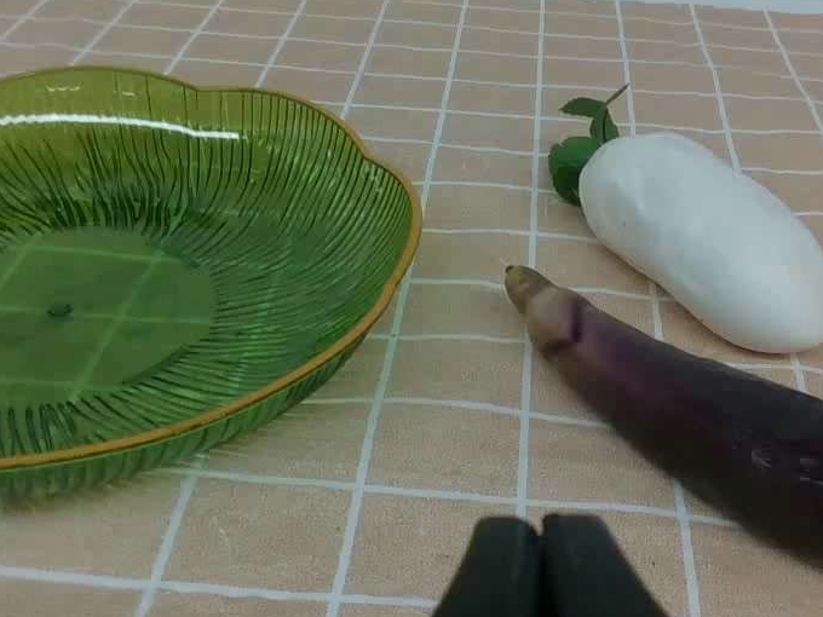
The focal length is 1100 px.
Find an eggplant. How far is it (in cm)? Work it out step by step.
Position in the image: (748, 439)
Opposite edges: (695, 493), (747, 372)
Size in pixels = √((747 − 695)² + (493 − 372)²) = 132 px
Real size ≈ 4.0 cm
Depth = focal length × real size ÷ size in pixels = 1100 × 4.0 ÷ 132 = 33.3 cm
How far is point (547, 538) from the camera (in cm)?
10.9
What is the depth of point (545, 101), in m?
0.589
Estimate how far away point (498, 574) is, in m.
0.100
